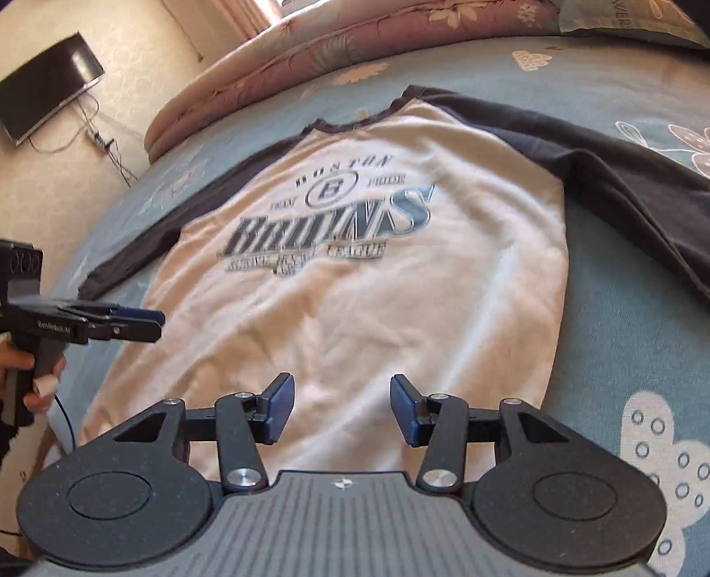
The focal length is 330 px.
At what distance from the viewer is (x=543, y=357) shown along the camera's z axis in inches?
5.51

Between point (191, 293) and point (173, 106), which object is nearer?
point (191, 293)

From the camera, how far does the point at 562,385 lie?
139 millimetres

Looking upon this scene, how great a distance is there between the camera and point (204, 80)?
950mm

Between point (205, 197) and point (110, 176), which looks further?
point (110, 176)

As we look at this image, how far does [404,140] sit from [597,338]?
0.28 m

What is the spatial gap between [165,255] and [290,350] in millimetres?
321

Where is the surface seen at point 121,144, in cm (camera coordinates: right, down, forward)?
(-140.7, -90.7, 151.4)

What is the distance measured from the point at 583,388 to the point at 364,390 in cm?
12.0

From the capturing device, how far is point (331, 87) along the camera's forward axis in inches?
25.28

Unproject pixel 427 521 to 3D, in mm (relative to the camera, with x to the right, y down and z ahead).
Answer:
(13, 39, 44)

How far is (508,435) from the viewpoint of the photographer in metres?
0.07

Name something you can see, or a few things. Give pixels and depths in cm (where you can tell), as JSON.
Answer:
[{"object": "rolled pink quilt", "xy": [310, 48], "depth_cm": 75.2}, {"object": "cream sweatshirt", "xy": [355, 288], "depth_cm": 23.0}, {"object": "dark screen", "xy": [47, 88]}]

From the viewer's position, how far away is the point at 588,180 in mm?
171

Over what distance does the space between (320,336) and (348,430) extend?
0.07 metres

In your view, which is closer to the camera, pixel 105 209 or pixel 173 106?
pixel 173 106

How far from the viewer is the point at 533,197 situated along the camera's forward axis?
20.3 centimetres

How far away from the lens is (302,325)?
0.748 ft
